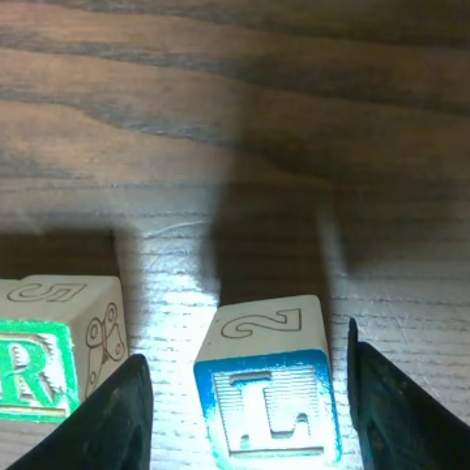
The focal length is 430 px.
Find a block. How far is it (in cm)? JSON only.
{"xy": [263, 371], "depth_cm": 9.1}
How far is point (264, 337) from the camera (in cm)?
9.8
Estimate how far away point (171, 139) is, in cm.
11.3
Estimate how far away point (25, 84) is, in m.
0.12
